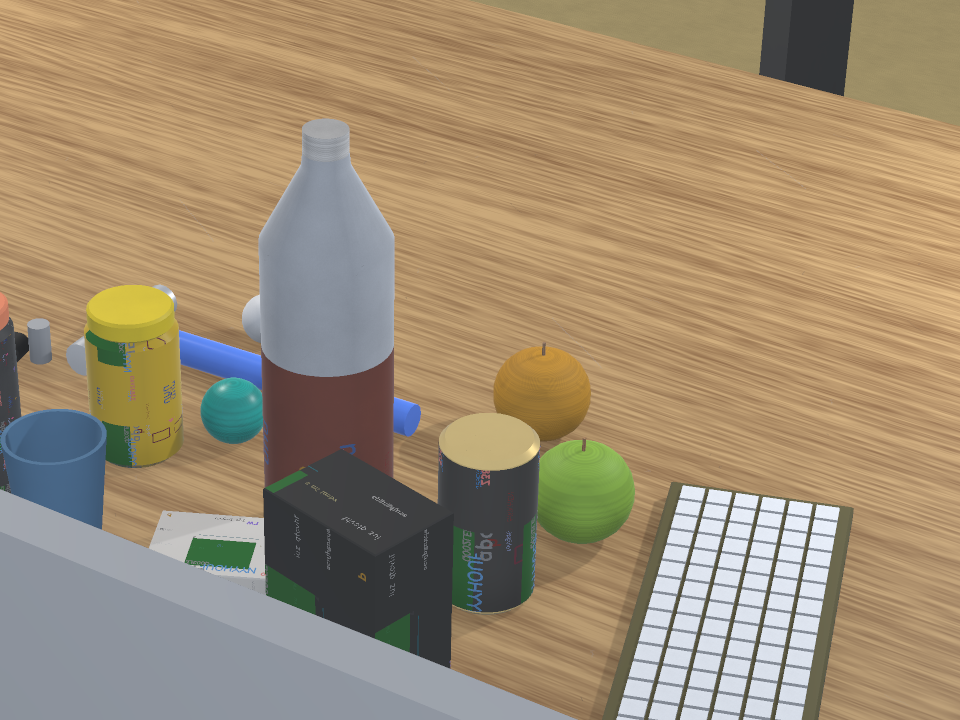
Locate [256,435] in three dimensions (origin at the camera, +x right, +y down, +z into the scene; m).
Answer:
(-0.165, 0.056, 1.805)

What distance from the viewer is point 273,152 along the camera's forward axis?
2217mm

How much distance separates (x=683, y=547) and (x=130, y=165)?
0.752m

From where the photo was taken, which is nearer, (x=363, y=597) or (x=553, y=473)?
(x=363, y=597)

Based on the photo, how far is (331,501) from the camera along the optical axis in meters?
1.436

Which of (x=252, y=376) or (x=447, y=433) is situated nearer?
(x=447, y=433)

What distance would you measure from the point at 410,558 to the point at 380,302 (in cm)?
22.0

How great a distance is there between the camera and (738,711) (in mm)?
1513

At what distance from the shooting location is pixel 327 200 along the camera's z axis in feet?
5.047

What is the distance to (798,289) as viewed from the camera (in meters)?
2.018

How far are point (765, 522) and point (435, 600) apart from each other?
0.332 m

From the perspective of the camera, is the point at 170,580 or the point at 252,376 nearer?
the point at 170,580

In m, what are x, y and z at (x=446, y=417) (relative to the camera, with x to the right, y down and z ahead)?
(-0.025, 0.043, 1.833)

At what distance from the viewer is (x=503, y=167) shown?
220.1 cm

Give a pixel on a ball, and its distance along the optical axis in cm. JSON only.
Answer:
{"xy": [232, 410], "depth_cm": 176.4}

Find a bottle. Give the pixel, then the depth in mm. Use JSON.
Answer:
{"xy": [326, 314], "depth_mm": 1556}

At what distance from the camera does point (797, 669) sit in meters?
1.551

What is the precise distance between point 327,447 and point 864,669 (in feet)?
1.241

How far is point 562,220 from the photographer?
6.937ft
